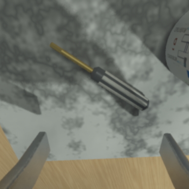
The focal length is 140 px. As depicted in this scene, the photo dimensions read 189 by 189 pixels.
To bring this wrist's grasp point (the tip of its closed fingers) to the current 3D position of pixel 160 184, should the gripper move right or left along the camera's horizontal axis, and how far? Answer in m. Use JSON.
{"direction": "right", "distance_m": 0.093}

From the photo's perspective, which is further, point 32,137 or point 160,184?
point 160,184

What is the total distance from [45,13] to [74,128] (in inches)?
4.69

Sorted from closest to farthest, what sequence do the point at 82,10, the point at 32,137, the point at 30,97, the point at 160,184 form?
1. the point at 82,10
2. the point at 30,97
3. the point at 32,137
4. the point at 160,184

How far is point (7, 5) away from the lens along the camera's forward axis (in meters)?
0.113

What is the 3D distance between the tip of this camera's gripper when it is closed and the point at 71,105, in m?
0.055

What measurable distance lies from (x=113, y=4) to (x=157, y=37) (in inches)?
1.76

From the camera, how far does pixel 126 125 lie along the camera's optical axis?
0.516 feet

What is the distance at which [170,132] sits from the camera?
15.7 centimetres

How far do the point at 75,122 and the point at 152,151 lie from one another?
0.109 m

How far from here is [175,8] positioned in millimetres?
102

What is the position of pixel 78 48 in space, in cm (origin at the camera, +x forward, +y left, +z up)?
(12.3, 1.5, 4.2)

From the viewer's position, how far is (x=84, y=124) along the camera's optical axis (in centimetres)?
16.2

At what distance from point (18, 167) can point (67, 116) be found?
0.073 m

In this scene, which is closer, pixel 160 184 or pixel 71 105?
pixel 71 105

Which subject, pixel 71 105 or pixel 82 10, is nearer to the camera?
pixel 82 10

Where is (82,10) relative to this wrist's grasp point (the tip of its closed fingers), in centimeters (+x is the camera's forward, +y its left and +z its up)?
(-1.1, 1.8, 11.0)

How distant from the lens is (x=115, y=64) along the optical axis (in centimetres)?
12.7

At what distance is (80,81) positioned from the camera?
0.138m

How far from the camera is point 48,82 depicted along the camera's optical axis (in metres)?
0.141

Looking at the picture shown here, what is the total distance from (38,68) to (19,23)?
38 millimetres

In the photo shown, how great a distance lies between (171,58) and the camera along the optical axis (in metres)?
0.103

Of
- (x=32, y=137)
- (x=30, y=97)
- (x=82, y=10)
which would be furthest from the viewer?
(x=32, y=137)

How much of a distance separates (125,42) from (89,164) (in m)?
0.167

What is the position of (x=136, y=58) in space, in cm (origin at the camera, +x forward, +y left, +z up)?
(12.2, -3.9, 3.3)

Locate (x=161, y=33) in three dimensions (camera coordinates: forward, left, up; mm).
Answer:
(111, -57, 52)
